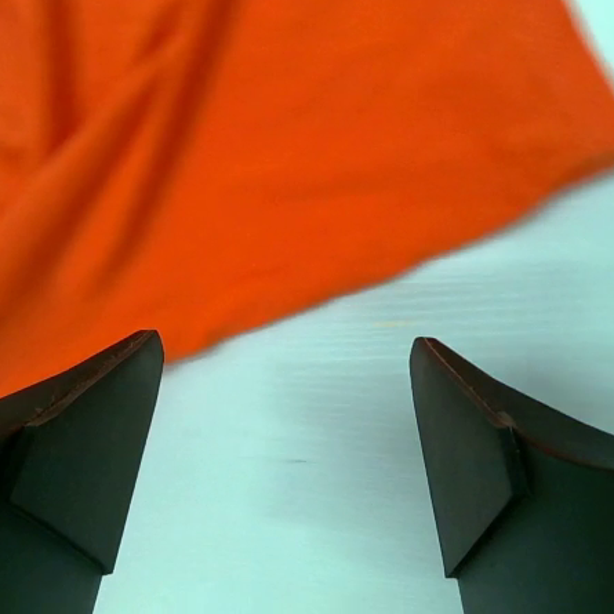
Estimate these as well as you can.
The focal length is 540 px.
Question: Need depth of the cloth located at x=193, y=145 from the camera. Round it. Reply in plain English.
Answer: The scene depth at the cloth is 27 cm.

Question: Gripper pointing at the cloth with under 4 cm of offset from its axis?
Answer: no

